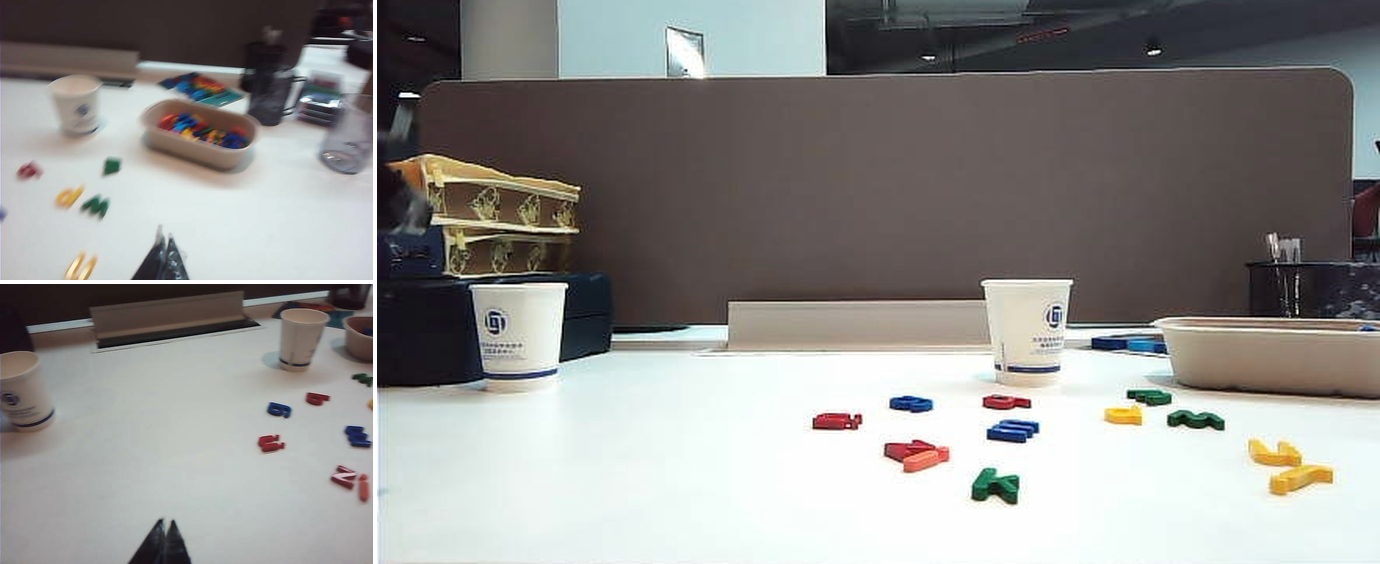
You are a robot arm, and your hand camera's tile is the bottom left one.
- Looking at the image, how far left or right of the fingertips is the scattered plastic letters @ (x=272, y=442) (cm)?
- Right by 10.5cm.
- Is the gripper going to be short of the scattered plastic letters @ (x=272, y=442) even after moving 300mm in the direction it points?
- No.
